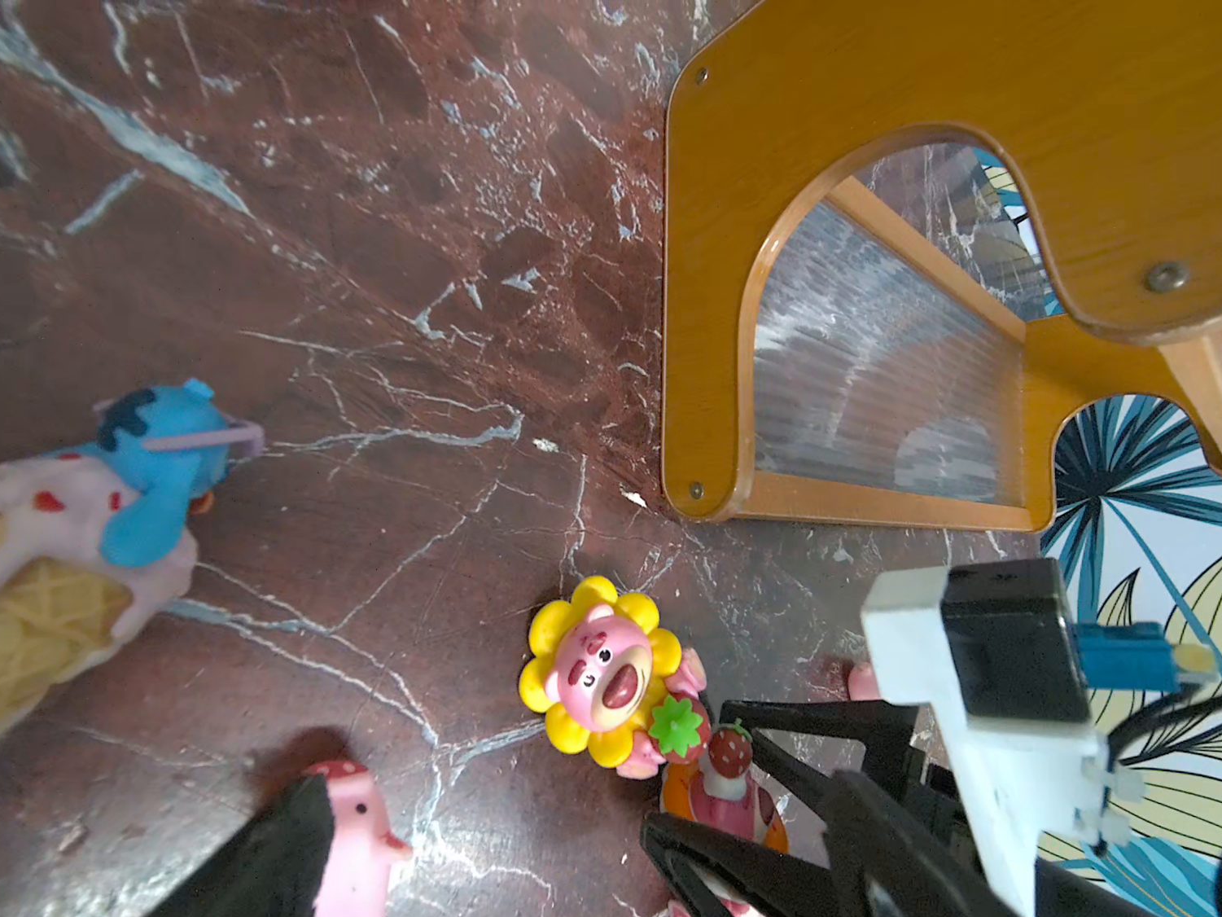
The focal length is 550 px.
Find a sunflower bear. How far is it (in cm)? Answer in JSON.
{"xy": [612, 680], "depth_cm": 18.3}
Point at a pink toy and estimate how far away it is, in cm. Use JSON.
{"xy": [368, 849], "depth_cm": 13.7}
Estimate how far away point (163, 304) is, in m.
0.14
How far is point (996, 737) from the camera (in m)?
0.14
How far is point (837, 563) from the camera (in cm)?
34.1
